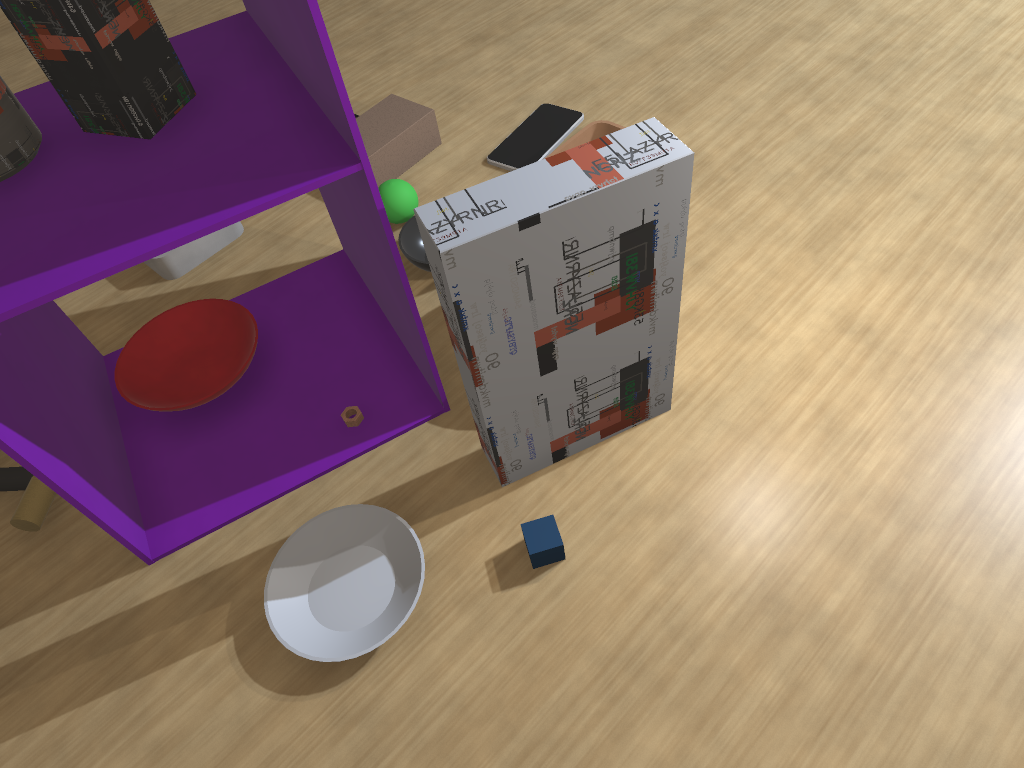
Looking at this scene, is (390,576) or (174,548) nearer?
(390,576)

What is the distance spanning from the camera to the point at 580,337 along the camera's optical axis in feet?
1.88

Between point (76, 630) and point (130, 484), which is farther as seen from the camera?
point (130, 484)

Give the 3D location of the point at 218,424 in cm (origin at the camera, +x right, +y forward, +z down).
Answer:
(-31.6, 77.0, 4.4)

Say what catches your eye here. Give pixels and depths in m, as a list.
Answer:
- ball (398, 200): 0.905 m
- plate (344, 583): 0.642 m

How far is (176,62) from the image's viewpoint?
57.0 centimetres

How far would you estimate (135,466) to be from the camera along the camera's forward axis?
2.457 ft

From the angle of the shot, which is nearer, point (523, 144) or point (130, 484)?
point (130, 484)

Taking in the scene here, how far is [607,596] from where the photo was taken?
2.001 ft

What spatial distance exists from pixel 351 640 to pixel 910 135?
90.9 centimetres

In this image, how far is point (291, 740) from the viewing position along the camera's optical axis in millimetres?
570

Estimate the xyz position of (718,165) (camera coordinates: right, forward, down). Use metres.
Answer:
(0.272, 0.942, -0.288)

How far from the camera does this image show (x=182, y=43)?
2.159 ft

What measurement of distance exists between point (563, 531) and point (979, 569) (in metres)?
0.34

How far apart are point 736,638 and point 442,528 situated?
0.890 feet

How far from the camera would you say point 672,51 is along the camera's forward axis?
1127 millimetres

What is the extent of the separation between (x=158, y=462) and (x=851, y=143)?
3.034 feet

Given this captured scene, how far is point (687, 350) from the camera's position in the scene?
0.76 m
